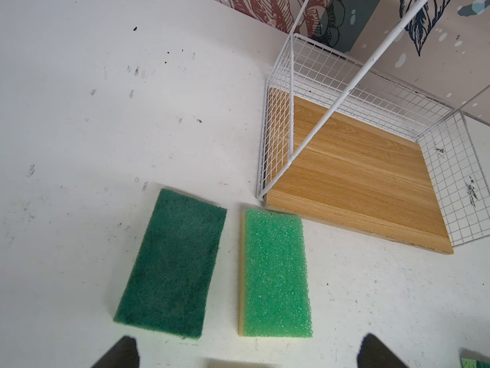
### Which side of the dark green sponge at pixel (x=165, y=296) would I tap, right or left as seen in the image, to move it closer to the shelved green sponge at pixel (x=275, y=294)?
Left

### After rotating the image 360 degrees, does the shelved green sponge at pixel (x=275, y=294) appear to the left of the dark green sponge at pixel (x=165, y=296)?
No

